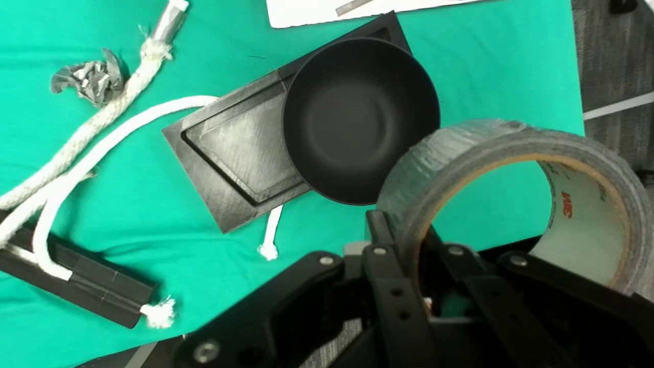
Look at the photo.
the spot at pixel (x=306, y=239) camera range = 52 cm.
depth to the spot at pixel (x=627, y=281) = 15 cm.
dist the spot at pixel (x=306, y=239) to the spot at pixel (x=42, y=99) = 37 cm.
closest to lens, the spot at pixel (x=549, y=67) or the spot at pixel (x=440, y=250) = The spot at pixel (x=440, y=250).
